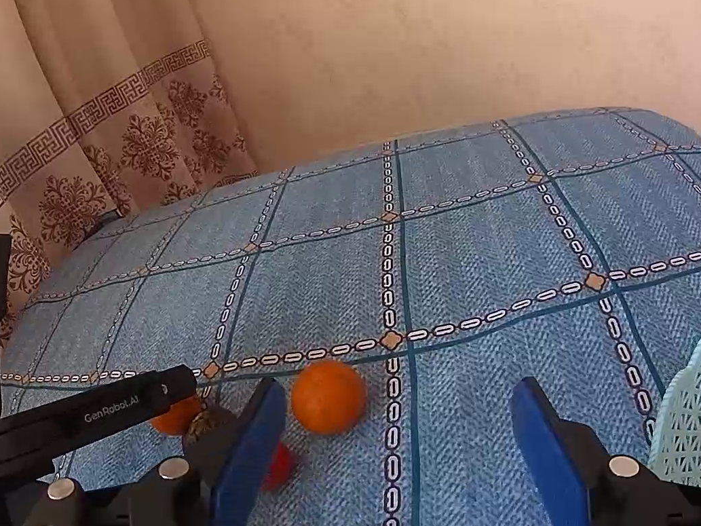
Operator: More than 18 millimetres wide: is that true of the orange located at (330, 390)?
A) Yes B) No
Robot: A
